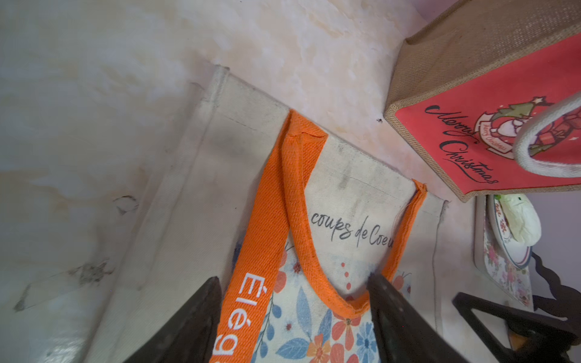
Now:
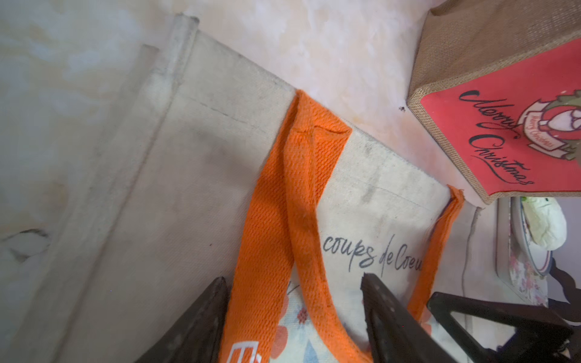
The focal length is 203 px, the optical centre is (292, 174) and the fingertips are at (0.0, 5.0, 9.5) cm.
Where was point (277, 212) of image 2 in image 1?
[278, 192]
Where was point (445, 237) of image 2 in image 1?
[411, 221]
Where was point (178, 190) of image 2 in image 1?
[216, 172]
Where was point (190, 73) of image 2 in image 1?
[223, 100]
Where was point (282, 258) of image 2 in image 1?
[281, 224]
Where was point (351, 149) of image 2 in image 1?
[328, 148]
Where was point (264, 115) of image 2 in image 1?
[269, 125]
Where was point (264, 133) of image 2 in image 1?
[268, 137]
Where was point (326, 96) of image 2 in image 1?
[315, 112]
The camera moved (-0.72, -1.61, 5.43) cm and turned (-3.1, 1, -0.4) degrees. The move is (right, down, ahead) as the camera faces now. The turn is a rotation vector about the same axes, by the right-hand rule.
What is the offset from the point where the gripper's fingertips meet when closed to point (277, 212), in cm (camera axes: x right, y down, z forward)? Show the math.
Same point in image 1: (278, 192)
Lens distortion: small
With the camera's turn undone = (278, 192) rotated by (3.1, -1, 0.4) degrees = (274, 181)
Parallax in y = 181 - 212 = -31 px
Pixels from centre = 181 - 174 = 7 px
Depth = (focal length * move down - pixels from centre * move ahead) / parallax = (203 * (-1.61) - 7 * 5.43) / (-31) = (-326.83 - 38.01) / (-31) = -364.84 / (-31) = 11.8 cm
Right of the camera = (x - centre x) * depth / focal length = (277 - 292) * 11.8 / 203 = -0.9 cm
Down from the camera = (y - centre y) * depth / focal length = (212 - 174) * 11.8 / 203 = 2.2 cm
From the fingertips = (right, down, depth) - fingertips = (-0.9, 2.2, 11.8) - (0.0, 5.0, 9.5) = (-0.9, -2.8, 2.3) cm
Would the fingertips close on that exact spot? no
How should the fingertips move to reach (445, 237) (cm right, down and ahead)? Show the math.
Same point in image 1: (411, 221)
Lens distortion: small
With the camera's turn undone = (411, 221) rotated by (3.1, -1, 0.4) degrees = (405, 210)
Parallax in x = 405 - 445 = -40 px
Pixels from centre = 405 - 292 = 113 px
Depth = (focal length * move right - pixels from centre * move ahead) / parallax = (203 * (-0.72) - 113 * 5.43) / (-40) = (-146.16 - 613.59) / (-40) = -759.75 / (-40) = 19.0 cm
Right of the camera: about 14.3 cm
Down from the camera: about 5.6 cm
From the fingertips = (right, down, depth) - fingertips = (14.3, 5.6, 19.0) - (0.0, 5.0, 9.5) = (14.3, 0.6, 9.5) cm
Would the fingertips close on that exact spot? no
